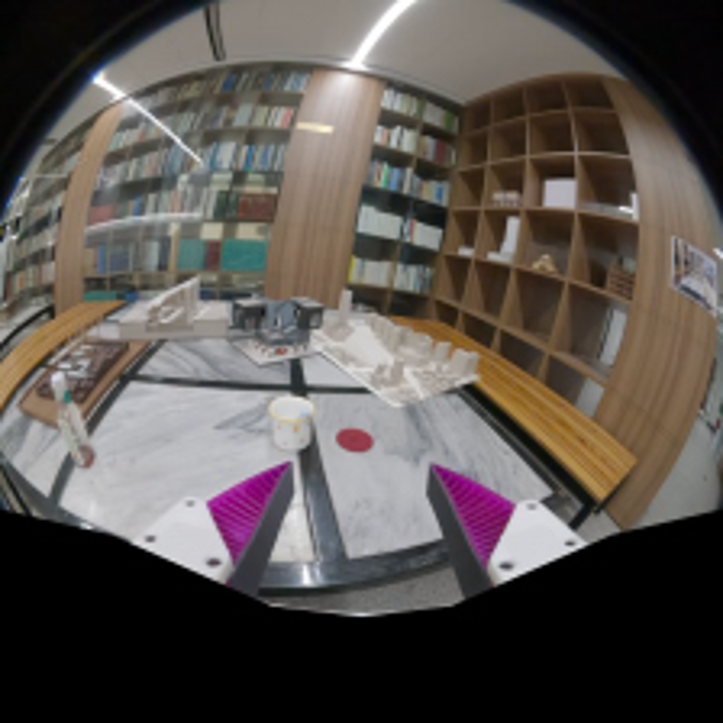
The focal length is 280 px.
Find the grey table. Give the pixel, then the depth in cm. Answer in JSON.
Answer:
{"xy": [388, 485], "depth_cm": 54.2}

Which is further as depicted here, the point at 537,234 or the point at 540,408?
the point at 537,234

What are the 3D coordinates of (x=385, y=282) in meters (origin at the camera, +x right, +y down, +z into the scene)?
(0.239, -0.790, 2.773)

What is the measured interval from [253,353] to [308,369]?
22.3 centimetres

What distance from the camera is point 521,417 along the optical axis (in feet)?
3.49

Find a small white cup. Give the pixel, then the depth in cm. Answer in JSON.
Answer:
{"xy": [292, 424], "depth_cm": 55.2}

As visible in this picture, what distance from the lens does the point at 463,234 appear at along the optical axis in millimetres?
2685

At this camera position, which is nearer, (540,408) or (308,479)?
(308,479)

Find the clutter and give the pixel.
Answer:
(324, 324)

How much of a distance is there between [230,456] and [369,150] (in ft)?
9.06

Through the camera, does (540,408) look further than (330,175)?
No

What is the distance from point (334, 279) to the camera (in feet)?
8.52

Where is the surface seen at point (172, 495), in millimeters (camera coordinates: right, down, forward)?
(-347, 247, 382)

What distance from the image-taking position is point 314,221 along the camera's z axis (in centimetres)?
231.7

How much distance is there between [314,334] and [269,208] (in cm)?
159.1

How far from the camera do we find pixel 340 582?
32.0 centimetres

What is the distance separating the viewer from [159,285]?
2127 mm

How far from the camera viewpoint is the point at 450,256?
2703 mm

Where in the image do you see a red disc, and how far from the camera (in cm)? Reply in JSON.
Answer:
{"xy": [356, 437], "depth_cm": 67.9}

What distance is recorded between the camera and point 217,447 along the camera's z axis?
0.54 metres

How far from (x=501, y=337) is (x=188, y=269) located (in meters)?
2.78
